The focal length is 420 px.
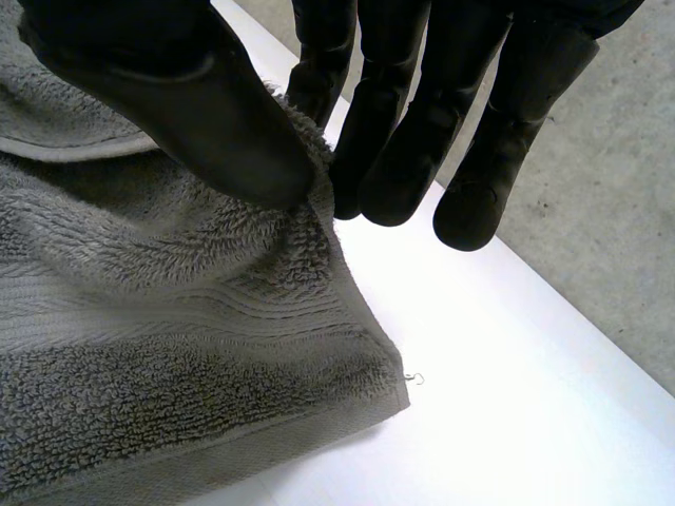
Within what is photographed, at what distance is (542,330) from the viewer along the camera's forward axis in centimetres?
48.0

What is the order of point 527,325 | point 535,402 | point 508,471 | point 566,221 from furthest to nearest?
point 566,221 → point 527,325 → point 535,402 → point 508,471

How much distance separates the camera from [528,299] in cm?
52.1

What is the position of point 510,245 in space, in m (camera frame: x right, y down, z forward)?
(0.261, -0.007, 0.610)

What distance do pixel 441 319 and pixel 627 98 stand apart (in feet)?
1.24

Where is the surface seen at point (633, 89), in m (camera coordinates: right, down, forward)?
(0.365, -0.196, 0.502)

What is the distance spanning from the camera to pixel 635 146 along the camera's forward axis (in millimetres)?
511

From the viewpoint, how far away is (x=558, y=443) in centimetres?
32.6

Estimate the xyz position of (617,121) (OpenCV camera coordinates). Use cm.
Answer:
(35.6, -16.0, 51.6)

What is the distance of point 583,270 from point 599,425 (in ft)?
0.84

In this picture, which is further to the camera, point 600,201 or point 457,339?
point 600,201

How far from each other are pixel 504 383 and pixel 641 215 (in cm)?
32.7

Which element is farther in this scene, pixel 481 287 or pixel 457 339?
pixel 481 287

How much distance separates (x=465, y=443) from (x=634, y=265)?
0.41 metres

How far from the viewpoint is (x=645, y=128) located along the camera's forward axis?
0.50 m

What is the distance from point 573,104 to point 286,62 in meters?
0.46

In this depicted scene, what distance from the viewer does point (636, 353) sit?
1.796 feet

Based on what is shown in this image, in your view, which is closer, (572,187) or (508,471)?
(508,471)

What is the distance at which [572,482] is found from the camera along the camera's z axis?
297 millimetres

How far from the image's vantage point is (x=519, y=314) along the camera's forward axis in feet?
1.58

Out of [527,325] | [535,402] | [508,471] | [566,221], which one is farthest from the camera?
[566,221]

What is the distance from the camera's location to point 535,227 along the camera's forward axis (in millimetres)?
589
